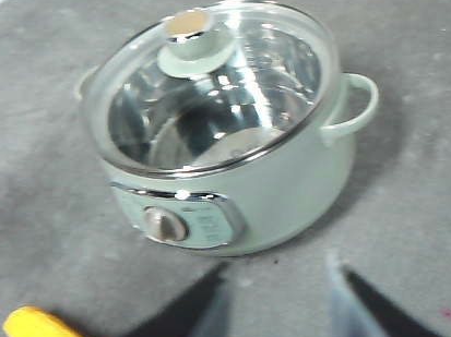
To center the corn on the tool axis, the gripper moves 21.2 cm to the left and 21.4 cm down.
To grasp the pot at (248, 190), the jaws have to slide left.
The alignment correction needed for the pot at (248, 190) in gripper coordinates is 3.1 cm to the left and 7.9 cm down.
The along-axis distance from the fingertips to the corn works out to 23.6 cm.
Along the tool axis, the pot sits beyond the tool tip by 24.3 cm.
